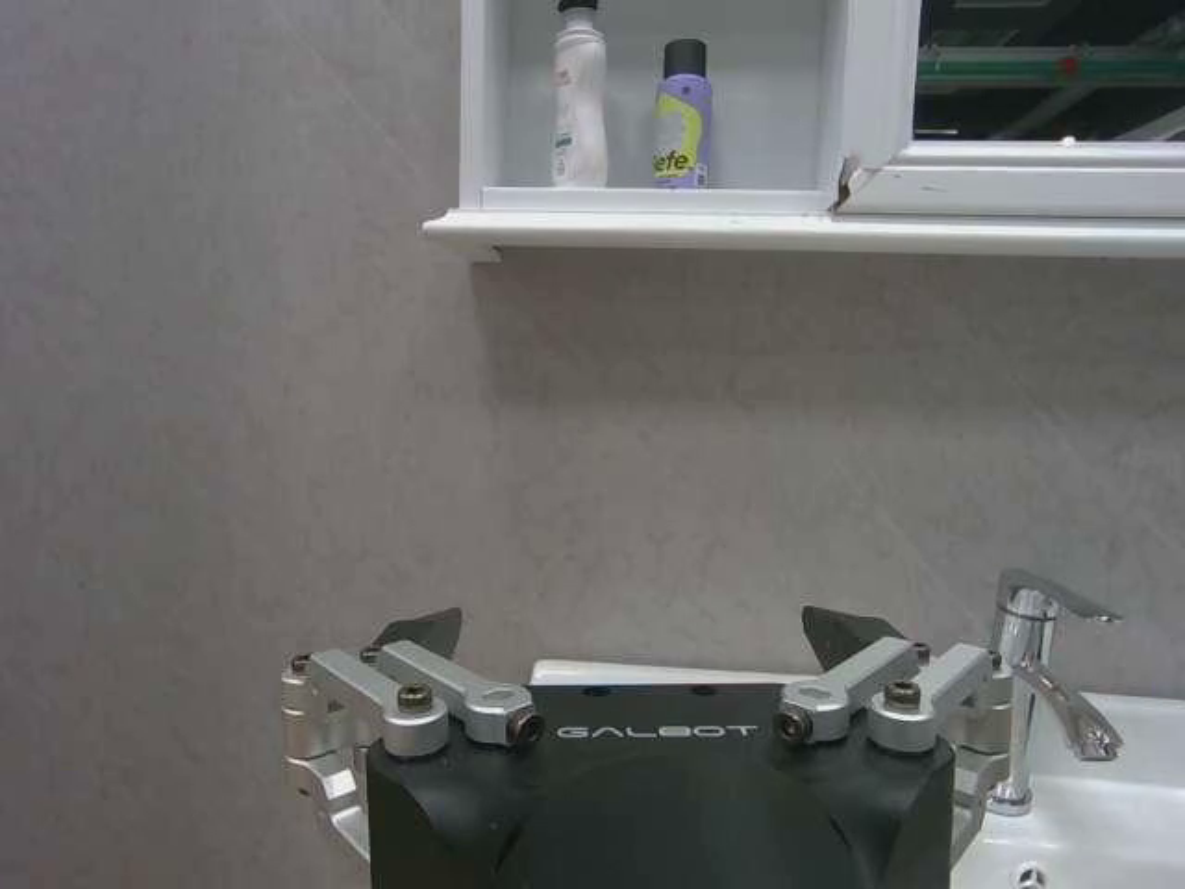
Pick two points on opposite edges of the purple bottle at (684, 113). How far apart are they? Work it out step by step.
Actual size ~ 4.1 cm
Edges: (656, 112), (709, 115)
Size in the image = sqrt((709 - 656)**2 + (115 - 112)**2) = 53 px
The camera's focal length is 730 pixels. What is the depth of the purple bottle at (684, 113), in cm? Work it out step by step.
Depth = focal length * actual size / size in the image = 730 * 4.1 / 53 = 56.5 cm
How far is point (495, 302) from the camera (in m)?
0.638
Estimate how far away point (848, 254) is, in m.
0.580
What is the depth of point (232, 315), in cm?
66.2
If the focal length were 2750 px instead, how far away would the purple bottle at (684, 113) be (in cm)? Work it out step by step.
Depth = focal length * actual size / size in the image = 2750 * 4.1 / 53 = 212.7 cm
